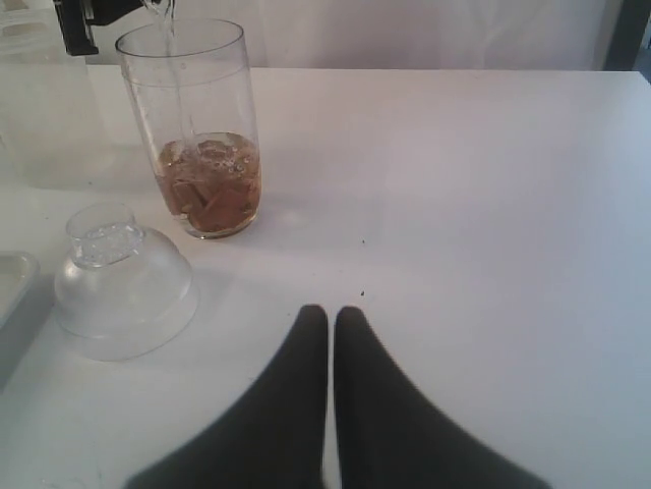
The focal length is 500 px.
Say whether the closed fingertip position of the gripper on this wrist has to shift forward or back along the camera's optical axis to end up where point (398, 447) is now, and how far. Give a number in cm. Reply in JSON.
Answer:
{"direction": "back", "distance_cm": 5.5}

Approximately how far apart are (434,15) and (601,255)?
0.430 metres

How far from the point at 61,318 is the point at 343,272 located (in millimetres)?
191

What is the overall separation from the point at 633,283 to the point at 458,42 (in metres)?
0.451

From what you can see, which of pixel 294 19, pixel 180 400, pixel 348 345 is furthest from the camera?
pixel 294 19

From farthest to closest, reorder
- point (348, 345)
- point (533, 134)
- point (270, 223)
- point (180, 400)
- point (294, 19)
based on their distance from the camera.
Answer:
point (294, 19), point (533, 134), point (270, 223), point (180, 400), point (348, 345)

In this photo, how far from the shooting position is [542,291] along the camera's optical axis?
0.348m

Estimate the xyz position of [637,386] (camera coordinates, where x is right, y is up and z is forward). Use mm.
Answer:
(177, -91, 286)

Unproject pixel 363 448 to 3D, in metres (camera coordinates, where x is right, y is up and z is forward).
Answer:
(0.005, -0.029, 0.066)

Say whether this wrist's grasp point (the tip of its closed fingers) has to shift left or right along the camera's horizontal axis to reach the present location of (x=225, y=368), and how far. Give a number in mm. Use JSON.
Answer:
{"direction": "left", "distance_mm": 62}

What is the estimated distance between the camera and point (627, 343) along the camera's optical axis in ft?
1.016

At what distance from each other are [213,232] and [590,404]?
283 millimetres

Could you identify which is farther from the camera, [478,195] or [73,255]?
[478,195]

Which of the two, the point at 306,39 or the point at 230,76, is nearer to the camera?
the point at 230,76

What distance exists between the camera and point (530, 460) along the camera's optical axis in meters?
0.255

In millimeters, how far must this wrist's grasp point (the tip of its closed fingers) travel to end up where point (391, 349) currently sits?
203

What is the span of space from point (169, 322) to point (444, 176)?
0.280 m

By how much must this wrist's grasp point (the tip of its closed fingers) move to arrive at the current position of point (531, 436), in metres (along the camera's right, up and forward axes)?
(0.107, -0.077, 0.146)

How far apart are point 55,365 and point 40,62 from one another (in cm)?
25.6

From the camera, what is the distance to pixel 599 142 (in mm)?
508

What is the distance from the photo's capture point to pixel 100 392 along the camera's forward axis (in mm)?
300

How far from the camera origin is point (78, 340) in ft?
1.057

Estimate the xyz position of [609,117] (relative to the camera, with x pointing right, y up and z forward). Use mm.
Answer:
(310, 116, 549)

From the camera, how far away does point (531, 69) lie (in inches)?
27.74

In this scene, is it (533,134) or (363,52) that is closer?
(533,134)

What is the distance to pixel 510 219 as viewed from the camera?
415 mm

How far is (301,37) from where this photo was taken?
2.344 feet
